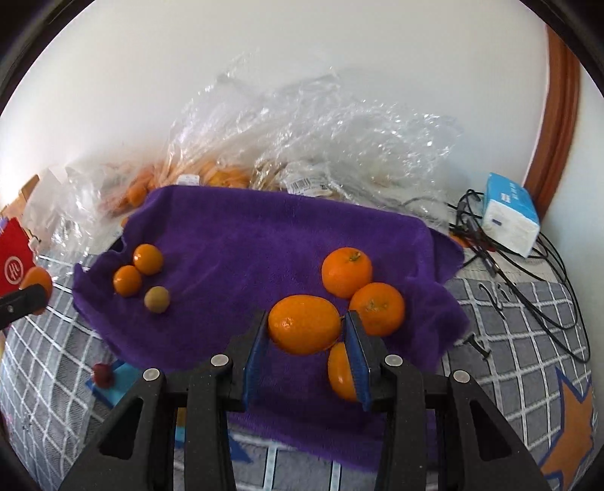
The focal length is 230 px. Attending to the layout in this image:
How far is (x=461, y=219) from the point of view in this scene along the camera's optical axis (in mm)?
277

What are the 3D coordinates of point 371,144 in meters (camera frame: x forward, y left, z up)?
(0.269, -0.085, 0.146)

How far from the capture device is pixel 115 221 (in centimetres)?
29.8

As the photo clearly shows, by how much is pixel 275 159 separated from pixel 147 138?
0.30m

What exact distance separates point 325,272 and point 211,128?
283mm

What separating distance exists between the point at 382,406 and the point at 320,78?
36.6 cm

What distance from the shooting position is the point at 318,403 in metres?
0.13

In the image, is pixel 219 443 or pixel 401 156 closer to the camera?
pixel 219 443

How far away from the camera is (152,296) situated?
0.17m

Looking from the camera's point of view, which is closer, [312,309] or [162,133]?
[312,309]

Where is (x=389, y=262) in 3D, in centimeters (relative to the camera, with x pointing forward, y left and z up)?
(21.2, -7.9, -0.5)

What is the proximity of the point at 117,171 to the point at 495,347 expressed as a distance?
1.899 feet

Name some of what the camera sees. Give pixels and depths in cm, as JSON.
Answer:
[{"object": "mandarin", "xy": [304, 324], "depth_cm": 10.5}]

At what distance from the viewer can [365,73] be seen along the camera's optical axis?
0.834 feet

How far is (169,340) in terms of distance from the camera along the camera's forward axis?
0.16m

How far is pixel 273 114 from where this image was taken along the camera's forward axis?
28.4 centimetres

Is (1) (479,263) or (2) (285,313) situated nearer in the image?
(2) (285,313)

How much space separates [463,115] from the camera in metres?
0.26
